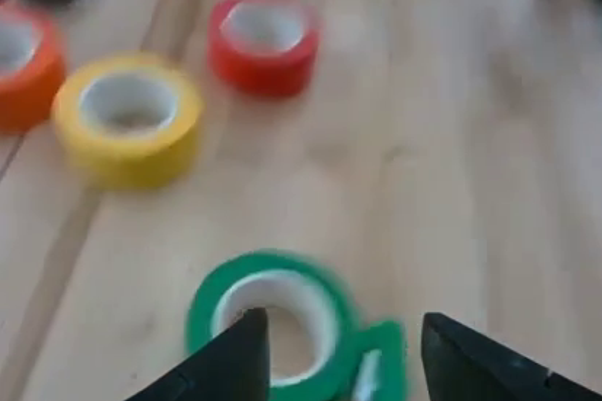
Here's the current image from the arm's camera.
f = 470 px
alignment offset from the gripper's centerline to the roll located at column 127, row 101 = Left by 9.3 centimetres / up by 4.6 centimetres.
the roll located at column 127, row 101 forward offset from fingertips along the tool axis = 13.2 centimetres.
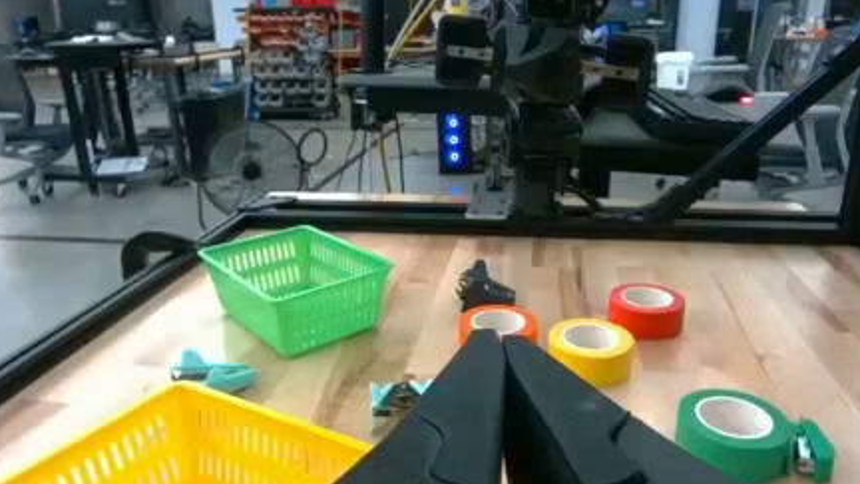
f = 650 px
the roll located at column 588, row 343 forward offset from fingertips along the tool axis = 33.7 centimetres.
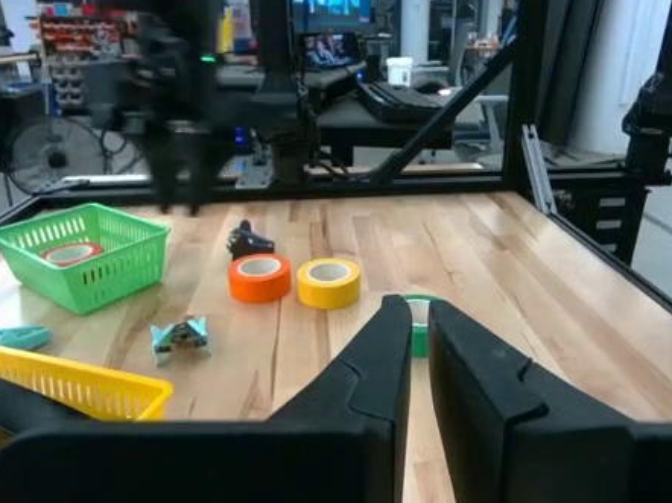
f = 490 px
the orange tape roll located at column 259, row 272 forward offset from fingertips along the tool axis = 36.1 centimetres.
